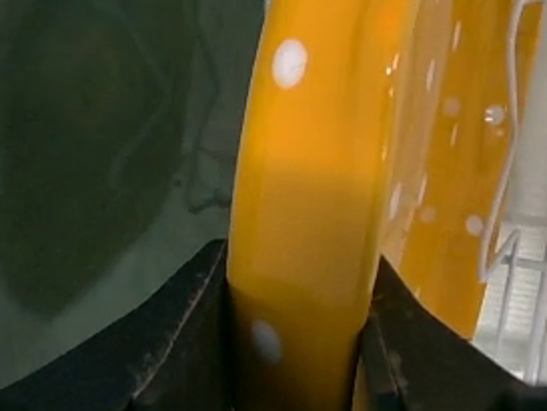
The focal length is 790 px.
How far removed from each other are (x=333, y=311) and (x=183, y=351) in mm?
23

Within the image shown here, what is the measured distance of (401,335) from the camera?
0.097 meters

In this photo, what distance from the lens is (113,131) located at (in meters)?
0.190

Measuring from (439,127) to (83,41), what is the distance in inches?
4.23

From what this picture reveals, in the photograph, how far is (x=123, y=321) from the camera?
0.105 metres

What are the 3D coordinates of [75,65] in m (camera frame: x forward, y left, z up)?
(0.167, 0.042, 0.030)

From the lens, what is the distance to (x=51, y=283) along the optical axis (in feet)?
0.580

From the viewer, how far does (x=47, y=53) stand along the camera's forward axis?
0.157 metres

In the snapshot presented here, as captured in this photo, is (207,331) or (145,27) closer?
(207,331)

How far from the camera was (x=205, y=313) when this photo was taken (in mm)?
108

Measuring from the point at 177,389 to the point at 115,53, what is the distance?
0.112 m

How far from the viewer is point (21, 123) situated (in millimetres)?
155

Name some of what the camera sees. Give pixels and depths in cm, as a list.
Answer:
- blue-grey plate (73, 57): 16.6 cm
- yellow-orange plate (393, 37): 9.8 cm

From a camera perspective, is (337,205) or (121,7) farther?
(121,7)

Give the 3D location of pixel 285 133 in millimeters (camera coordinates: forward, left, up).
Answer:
(103, -2, 10)

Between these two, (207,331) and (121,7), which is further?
(121,7)

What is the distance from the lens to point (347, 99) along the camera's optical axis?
0.328 ft

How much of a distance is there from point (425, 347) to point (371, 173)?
0.077 feet
